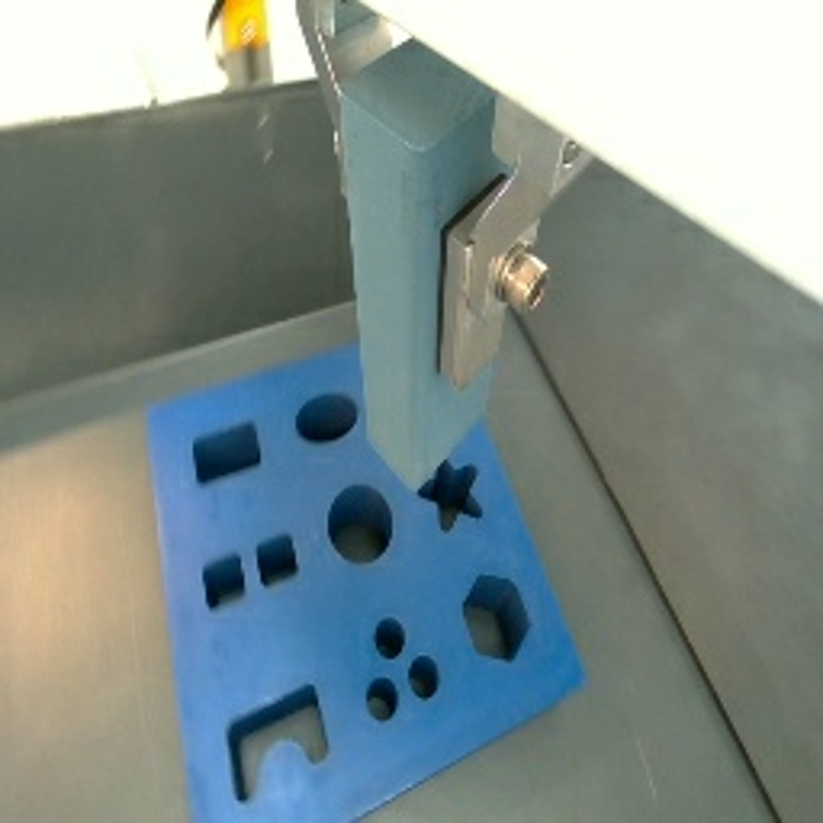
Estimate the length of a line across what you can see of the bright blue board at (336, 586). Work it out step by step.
Actual size: about 22.7 cm
Edge pixels: (172, 638), (525, 528)
Size in pixels = sqrt((525 - 172)^2 + (638 - 528)^2) = 370 px
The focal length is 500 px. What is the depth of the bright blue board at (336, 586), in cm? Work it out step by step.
Depth = focal length * actual size / size in pixels = 500 * 22.7 / 370 = 30.7 cm
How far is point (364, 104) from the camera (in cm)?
10.9
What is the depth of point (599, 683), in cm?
35.6
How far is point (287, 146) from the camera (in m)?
0.388
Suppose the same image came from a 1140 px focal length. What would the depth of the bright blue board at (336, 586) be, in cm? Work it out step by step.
Depth = focal length * actual size / size in pixels = 1140 * 22.7 / 370 = 69.9 cm
